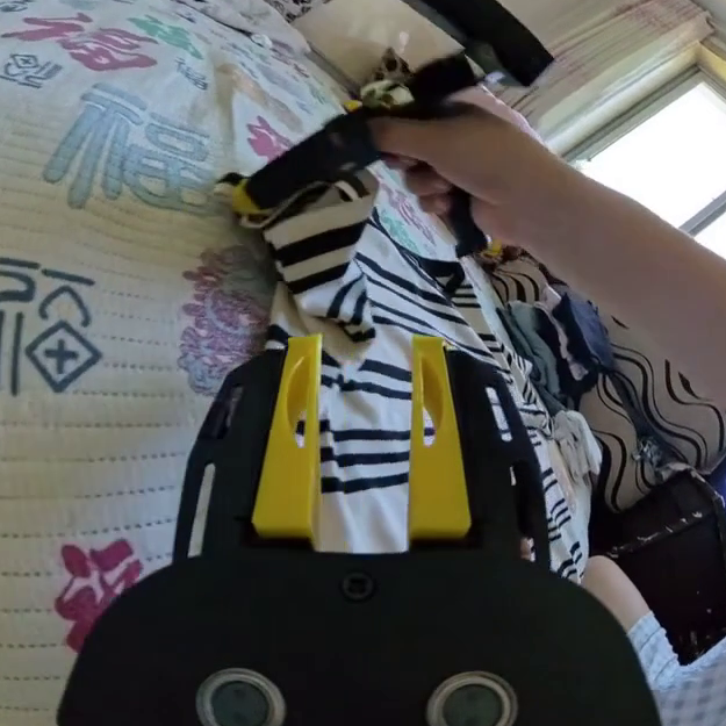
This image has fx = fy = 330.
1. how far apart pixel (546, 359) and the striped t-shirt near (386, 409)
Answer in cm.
107.1cm.
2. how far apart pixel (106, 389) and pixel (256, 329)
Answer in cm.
13.7cm.
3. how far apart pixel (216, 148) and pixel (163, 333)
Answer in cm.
30.8cm.
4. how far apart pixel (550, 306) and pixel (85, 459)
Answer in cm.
143.6cm.
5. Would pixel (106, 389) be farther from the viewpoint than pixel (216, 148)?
Nope.
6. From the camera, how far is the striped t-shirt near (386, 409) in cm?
33.2cm.
